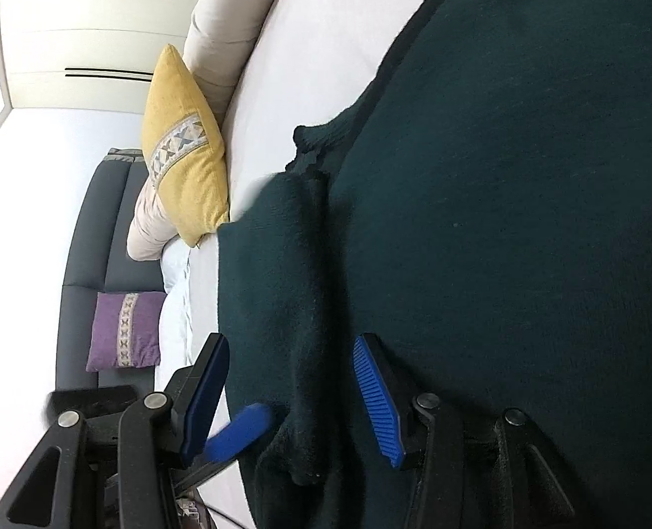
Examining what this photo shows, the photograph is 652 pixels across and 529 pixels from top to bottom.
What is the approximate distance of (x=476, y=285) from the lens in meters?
0.093

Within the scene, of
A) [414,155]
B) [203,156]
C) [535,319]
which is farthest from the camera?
[203,156]

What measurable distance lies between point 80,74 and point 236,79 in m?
2.045

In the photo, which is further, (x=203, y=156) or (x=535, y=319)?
(x=203, y=156)

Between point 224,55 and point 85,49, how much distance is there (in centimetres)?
195.7

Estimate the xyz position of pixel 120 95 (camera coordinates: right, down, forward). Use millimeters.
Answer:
(-1501, -1304, 1671)

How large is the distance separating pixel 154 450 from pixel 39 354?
1845 millimetres

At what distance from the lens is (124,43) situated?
1.320m

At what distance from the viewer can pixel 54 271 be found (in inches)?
49.10

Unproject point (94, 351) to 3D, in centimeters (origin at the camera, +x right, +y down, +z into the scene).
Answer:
(-107.8, 41.8, 110.6)

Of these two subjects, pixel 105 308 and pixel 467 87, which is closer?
pixel 467 87

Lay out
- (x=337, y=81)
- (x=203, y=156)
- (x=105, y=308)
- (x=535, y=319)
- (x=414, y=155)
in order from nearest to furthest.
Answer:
(x=535, y=319), (x=414, y=155), (x=337, y=81), (x=203, y=156), (x=105, y=308)

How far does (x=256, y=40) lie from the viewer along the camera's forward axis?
1.466 feet

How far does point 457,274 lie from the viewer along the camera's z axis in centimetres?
9.8

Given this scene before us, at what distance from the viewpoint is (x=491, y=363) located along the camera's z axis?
8.7cm

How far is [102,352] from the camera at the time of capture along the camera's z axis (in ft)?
3.646

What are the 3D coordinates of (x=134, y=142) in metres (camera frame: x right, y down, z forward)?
(-1.357, -0.903, 1.781)

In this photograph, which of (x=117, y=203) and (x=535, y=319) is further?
(x=117, y=203)

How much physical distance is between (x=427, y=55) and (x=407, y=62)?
0.011 metres

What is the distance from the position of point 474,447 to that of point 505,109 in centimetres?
9.9

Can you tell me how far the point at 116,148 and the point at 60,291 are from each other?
1100 millimetres

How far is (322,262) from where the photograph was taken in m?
0.149

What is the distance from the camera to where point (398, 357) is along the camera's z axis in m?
0.111
